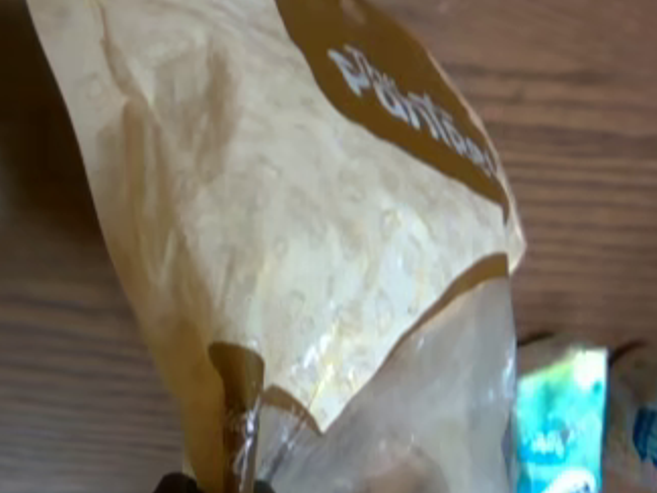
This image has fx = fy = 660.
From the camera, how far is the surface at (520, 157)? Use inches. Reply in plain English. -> Relative to the camera, the surface at (520, 157) sits at a depth of 11.7 in.
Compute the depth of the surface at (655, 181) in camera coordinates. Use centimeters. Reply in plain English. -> The surface at (655, 181) appears at a camera distance of 34.1 cm.
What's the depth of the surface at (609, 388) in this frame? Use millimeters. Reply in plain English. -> From where the picture was taken, the surface at (609, 388) is about 336 mm away.
